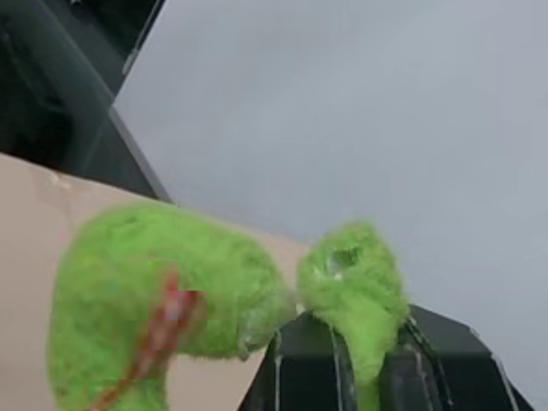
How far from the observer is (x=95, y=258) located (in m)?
0.112

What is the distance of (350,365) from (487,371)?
0.046 ft

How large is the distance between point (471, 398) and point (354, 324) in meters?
0.018

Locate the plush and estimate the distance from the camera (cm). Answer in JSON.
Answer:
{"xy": [150, 354], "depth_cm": 11.1}

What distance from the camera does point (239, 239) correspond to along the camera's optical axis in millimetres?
110

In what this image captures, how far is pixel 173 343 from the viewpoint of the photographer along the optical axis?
0.355 feet

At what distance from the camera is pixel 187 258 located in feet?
0.351

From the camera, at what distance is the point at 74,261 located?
0.114 meters

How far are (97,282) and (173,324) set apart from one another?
14 mm

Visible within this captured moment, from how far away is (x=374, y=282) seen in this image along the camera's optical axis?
0.281 feet

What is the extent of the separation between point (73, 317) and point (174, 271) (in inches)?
0.81

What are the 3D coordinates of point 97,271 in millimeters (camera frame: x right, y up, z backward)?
(-27, -10, -111)

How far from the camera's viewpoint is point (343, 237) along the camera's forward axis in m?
0.089

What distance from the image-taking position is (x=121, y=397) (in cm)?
11.3

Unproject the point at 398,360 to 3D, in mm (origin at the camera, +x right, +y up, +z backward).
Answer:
(13, -16, -77)
